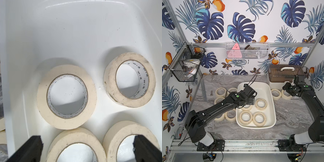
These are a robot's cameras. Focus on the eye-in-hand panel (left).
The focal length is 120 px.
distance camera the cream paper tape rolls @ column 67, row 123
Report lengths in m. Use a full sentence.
The camera sees the cream paper tape rolls @ column 67, row 123 at a depth of 0.229 meters.

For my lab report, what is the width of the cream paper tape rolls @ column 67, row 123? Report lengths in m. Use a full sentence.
The estimated width of the cream paper tape rolls @ column 67, row 123 is 0.115 meters.

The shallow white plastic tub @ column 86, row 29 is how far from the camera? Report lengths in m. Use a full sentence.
The range from the camera to the shallow white plastic tub @ column 86, row 29 is 0.301 meters.

